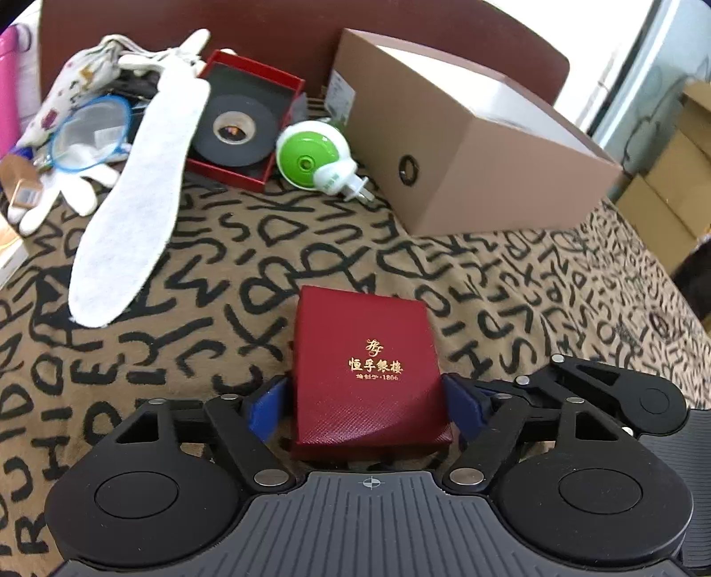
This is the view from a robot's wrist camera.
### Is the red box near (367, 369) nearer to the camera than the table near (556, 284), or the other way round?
the red box

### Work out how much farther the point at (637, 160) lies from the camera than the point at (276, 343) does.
69.3 cm

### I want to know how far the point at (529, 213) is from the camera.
31.1 cm

